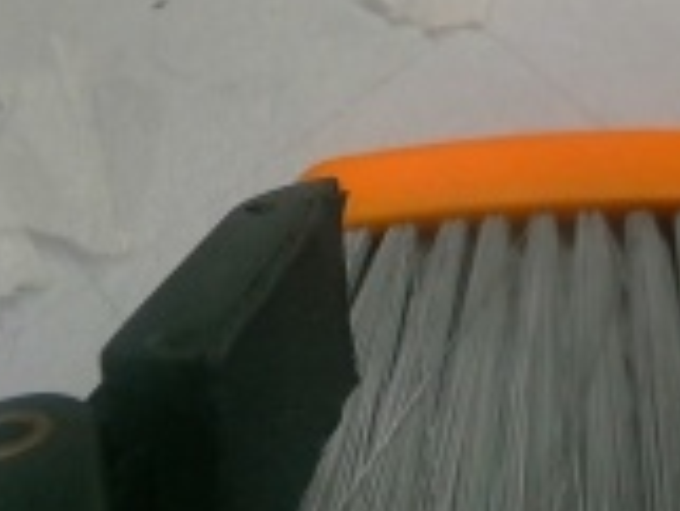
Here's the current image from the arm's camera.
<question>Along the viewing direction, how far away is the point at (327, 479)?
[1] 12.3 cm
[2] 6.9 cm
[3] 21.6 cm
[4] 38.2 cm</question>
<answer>1</answer>
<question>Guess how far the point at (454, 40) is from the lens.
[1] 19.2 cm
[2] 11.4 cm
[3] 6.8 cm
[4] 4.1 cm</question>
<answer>1</answer>
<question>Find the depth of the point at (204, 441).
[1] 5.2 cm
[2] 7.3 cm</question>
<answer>2</answer>
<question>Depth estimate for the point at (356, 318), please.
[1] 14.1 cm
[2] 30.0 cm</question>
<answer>1</answer>
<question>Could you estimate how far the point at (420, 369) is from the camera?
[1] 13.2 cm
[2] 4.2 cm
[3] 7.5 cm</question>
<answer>1</answer>
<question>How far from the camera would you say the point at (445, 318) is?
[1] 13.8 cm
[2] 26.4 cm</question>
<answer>1</answer>
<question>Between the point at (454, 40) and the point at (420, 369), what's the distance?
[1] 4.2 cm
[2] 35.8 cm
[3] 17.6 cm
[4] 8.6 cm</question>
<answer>4</answer>
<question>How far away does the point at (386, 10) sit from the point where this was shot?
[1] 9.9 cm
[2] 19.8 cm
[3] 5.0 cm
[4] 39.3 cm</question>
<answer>2</answer>
